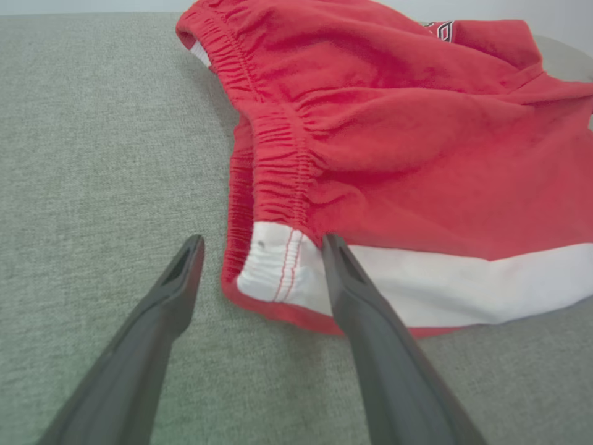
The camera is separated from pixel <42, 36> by 19.9cm.
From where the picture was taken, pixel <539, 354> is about 14.4cm away.
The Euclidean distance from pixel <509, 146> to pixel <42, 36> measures 32.6cm.
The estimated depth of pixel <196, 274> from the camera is 8.9cm.
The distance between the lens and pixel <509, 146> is 18.7cm.
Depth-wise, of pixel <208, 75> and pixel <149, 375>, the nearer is pixel <149, 375>.
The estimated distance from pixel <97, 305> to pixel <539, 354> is 19.3cm.
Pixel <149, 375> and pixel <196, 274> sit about 3.3cm from each other.
